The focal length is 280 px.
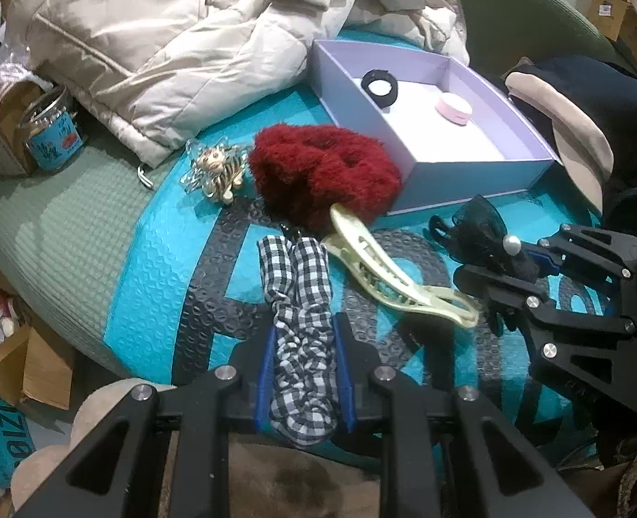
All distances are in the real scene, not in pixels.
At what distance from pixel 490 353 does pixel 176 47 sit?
379 mm

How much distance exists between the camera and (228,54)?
0.205 meters

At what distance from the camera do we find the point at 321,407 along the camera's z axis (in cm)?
9.4

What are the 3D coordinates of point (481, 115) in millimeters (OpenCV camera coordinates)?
(232, -196, 306)

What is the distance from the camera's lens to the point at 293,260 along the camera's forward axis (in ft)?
0.433

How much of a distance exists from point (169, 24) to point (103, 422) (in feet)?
1.080

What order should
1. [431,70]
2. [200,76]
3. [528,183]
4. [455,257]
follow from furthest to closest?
[431,70], [528,183], [200,76], [455,257]

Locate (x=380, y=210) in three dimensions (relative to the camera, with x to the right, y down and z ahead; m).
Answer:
(0.040, -0.031, 0.176)

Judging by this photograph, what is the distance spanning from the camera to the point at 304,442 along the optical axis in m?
0.088

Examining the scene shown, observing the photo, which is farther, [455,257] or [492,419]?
[455,257]

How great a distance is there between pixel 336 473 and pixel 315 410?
0.100 m

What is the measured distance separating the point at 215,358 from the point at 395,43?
1.617 feet

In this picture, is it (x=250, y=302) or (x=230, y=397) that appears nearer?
(x=230, y=397)

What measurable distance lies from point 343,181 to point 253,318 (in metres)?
0.098

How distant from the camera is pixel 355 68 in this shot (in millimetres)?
304

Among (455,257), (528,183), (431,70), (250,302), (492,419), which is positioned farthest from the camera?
(431,70)

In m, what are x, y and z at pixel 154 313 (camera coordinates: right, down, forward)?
(-0.107, 0.037, 0.159)

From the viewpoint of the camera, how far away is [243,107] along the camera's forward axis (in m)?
0.240

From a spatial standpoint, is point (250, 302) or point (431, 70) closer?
point (250, 302)

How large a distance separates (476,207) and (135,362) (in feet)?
0.749

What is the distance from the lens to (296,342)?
0.355 ft

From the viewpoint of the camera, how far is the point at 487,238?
12.7cm

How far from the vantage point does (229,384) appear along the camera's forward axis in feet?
0.247
